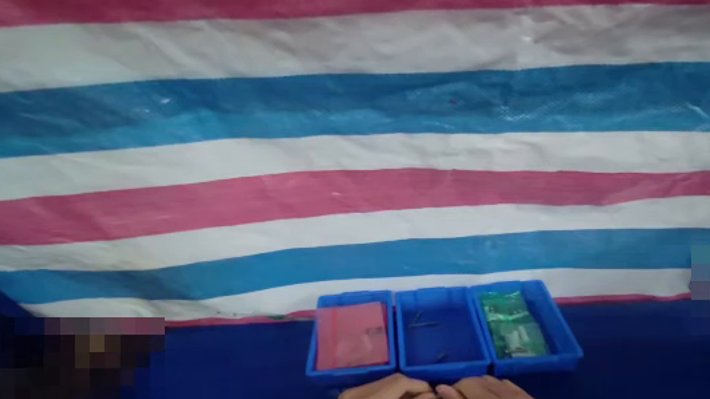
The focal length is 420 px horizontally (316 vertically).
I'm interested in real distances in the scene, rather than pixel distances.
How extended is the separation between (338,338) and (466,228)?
230 mm

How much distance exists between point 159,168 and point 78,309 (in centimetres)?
29.4

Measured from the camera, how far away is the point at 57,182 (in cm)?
47.9

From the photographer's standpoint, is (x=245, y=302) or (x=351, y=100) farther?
(x=245, y=302)

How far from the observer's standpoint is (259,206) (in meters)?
0.507

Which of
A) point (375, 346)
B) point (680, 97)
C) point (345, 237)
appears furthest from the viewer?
point (345, 237)

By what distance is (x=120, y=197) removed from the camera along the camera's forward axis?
48.9 centimetres

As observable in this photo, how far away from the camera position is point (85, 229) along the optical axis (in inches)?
20.00

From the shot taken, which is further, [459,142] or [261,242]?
[261,242]

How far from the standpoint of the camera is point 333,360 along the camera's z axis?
44.7cm

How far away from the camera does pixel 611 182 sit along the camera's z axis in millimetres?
412

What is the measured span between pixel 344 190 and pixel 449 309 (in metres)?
0.250

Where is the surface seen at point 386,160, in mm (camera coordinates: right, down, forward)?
(35, -54, 453)

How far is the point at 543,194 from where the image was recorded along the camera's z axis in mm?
453

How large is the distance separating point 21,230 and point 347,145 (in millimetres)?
379

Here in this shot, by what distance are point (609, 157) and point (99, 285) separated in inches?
24.27

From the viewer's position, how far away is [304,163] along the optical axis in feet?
1.552

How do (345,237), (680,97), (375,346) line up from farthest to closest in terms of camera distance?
(345,237) → (375,346) → (680,97)

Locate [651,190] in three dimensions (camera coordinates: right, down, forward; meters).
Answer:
(0.322, -0.015, 0.420)

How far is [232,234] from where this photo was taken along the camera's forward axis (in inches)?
20.22

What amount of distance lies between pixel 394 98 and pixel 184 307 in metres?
0.454

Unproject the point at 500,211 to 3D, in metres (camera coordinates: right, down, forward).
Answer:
(0.174, 0.018, 0.482)

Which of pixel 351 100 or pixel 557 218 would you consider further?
pixel 557 218
